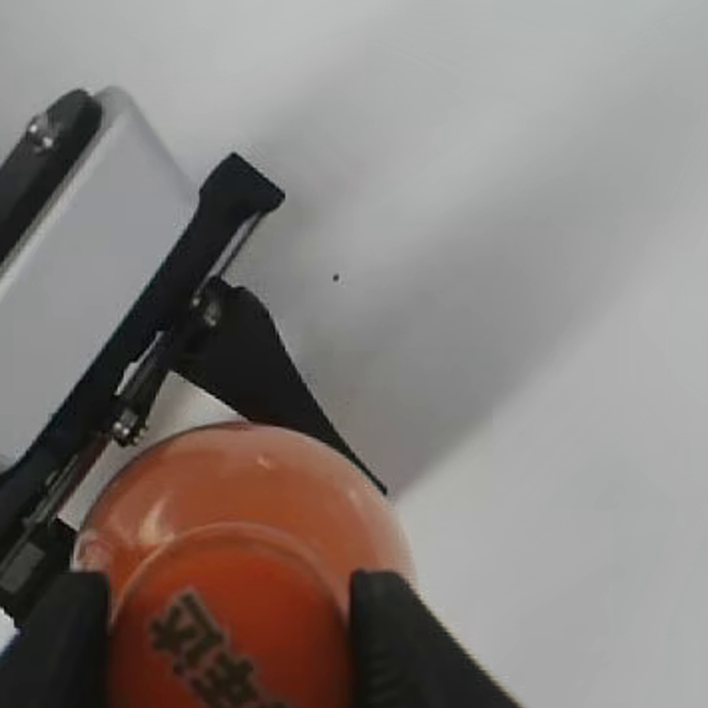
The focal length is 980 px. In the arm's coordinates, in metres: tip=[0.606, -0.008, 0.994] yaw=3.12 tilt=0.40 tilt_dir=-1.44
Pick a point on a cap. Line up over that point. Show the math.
Cap: at (228, 675)
Spot straight below the gripper: (232, 649)
Error right in the picture ≈ 0.000 m
Error up in the picture ≈ 0.000 m
Picture right, in the arm's axes = (cos(yaw), sin(yaw)) = (cos(3.12), sin(3.12)) = (-1.000, 0.022)
Picture up, in the arm's axes = (-sin(yaw), cos(yaw)) = (-0.022, -1.000)
Move = error right · picture right + error up · picture up = 0.000 · (-1.000, 0.022) + 0.000 · (-0.022, -1.000) = (0.000, 0.000) m
New position = tip + move = (0.606, -0.008) + (0.000, 0.000) = (0.606, -0.008) m
Length of the move = √(0.000² + 0.000²) = 0.000 m
Already lined up (within 0.02 m)? 0.000 < 0.02, so yes
